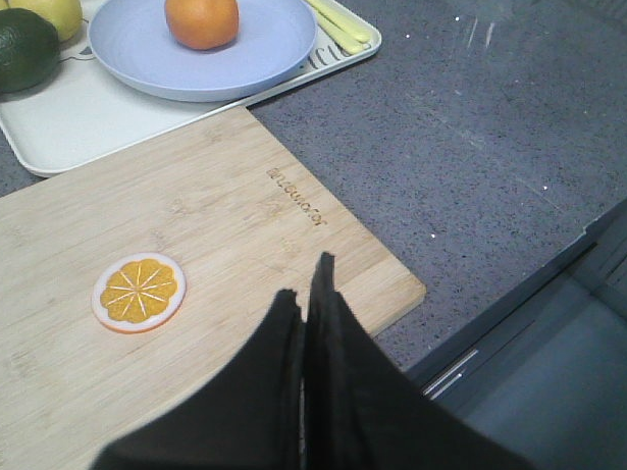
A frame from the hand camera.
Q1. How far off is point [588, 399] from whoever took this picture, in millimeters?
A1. Around 1139 millimeters.

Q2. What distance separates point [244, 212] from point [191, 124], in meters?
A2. Roughly 0.110 meters in a straight line.

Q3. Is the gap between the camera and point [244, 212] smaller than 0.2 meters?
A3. no

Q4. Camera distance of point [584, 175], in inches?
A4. Maybe 17.2 inches.

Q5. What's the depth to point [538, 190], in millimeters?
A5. 424 millimeters or so.

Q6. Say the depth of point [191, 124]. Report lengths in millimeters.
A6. I'd estimate 428 millimeters.

